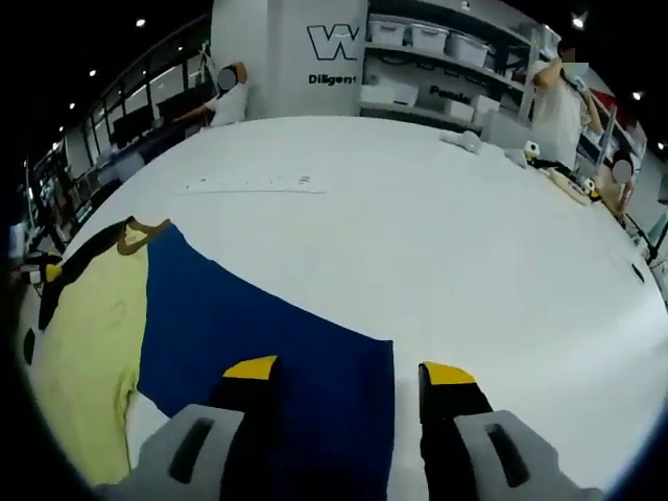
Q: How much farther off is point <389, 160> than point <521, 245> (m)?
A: 0.150 meters
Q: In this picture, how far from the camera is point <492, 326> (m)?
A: 0.152 meters
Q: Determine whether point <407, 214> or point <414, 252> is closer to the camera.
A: Point <414, 252>
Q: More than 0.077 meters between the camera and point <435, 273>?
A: Yes
